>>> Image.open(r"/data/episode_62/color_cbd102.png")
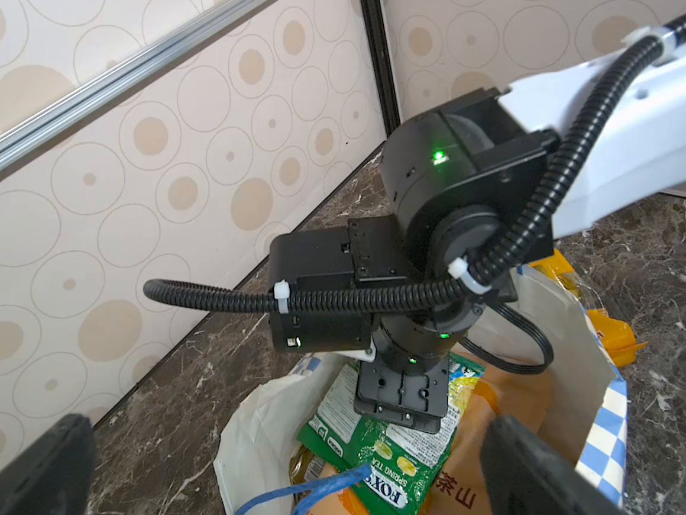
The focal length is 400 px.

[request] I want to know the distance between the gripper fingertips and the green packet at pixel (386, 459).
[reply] 0.329m
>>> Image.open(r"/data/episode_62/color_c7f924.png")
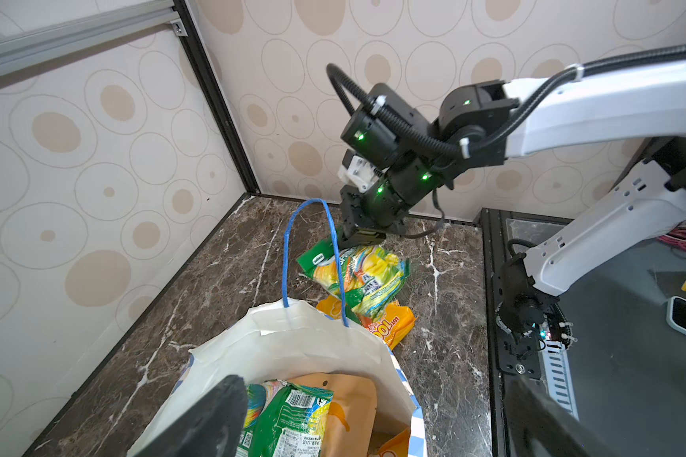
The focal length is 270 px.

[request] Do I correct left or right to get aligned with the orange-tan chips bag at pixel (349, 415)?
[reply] Left
